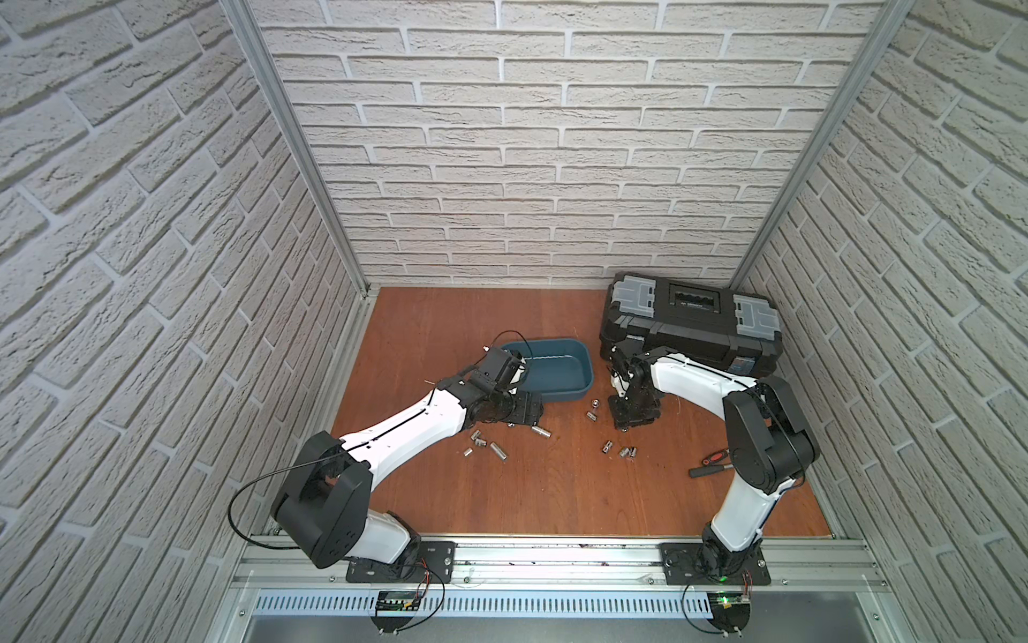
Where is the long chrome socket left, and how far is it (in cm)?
(496, 448), 89.5 cm
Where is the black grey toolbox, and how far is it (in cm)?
(726, 324), 91.2 cm
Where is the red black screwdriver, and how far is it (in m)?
(713, 463), 0.876 m
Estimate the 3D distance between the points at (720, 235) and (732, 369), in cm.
42.3
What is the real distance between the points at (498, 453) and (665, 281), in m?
0.602
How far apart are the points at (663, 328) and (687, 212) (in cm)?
36.9
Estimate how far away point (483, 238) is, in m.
1.127
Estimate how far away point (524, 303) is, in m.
1.208
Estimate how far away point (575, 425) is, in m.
0.944
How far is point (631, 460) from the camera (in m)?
0.890
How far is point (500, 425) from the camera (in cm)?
93.5
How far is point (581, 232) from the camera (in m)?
1.114
